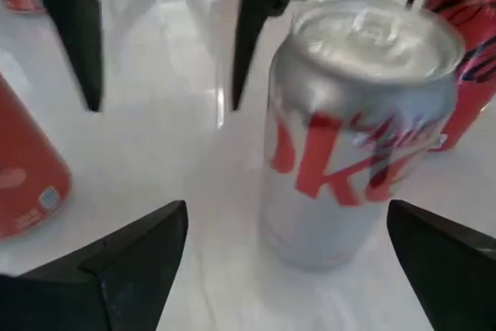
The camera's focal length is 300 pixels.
(1) Compute the distance along the gripper's forward axis from the finger tips to the red aluminium strawberry soda can at 19,173. Measure in m. Round it.
Solution: 0.04 m
(2) Please say if the silver Diet Coke can at 375,129 is on the left or right of the tool.
A: right B: left
Solution: A
(3) Tell me the sideways offset of the red aluminium strawberry soda can at 19,173 relative to the end effector.
A: 0.13 m right B: 0.13 m left
Solution: B
(4) Along the hand's up/down axis, how far is the silver Diet Coke can at 375,129 from the gripper's pointing line?
A: 0.03 m down B: 0.03 m up
Solution: B
